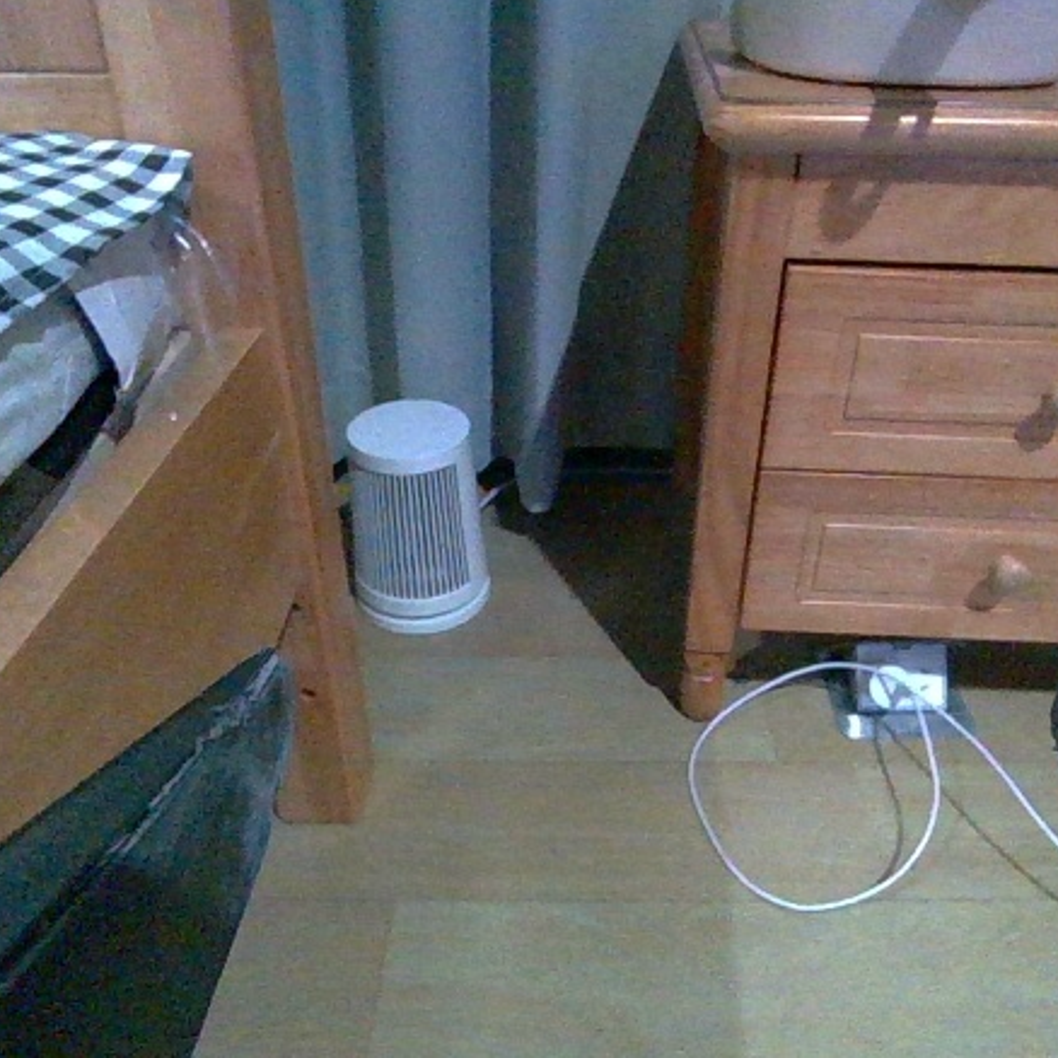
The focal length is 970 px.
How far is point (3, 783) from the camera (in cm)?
28.6
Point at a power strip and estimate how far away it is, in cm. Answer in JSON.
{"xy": [899, 684], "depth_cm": 83.6}
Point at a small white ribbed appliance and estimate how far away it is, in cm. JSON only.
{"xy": [416, 515], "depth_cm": 89.3}
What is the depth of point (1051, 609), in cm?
73.3
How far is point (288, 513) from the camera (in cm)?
55.1
